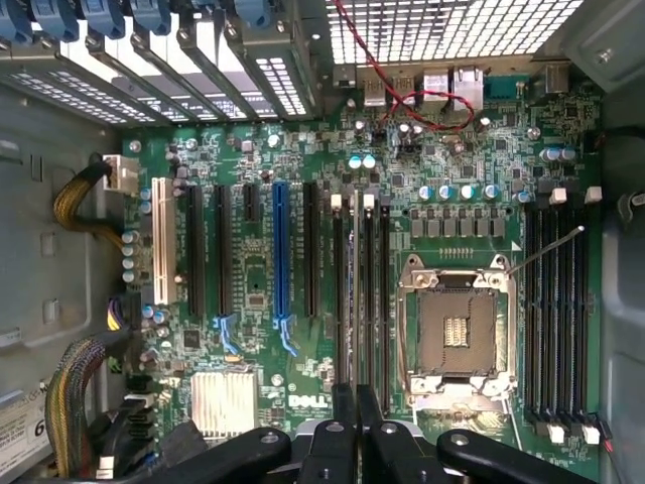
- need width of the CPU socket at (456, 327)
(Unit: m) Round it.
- 0.08 metres
